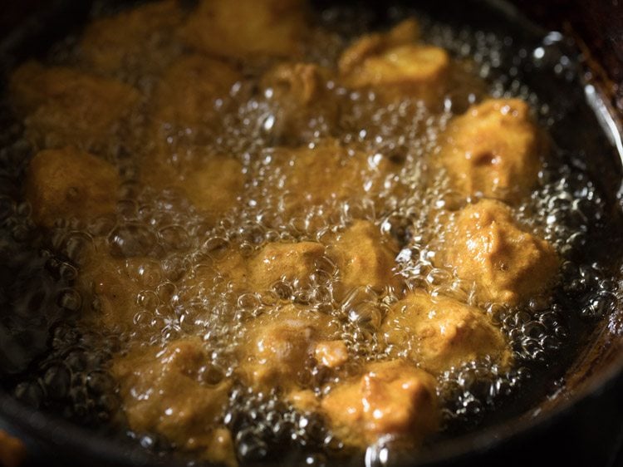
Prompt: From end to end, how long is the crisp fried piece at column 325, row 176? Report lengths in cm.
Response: 5 centimetres.

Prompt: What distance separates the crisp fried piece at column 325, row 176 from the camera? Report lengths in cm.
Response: 46 centimetres.

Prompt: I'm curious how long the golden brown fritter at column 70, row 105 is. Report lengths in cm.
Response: 5 centimetres.

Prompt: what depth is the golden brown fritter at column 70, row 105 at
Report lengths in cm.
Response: 48 centimetres.

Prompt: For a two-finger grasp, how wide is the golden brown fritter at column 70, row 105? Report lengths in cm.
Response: 3 centimetres.

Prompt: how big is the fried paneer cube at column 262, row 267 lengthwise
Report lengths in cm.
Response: 5 centimetres.

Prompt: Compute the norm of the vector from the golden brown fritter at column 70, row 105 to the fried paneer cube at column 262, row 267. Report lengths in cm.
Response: 11 centimetres.

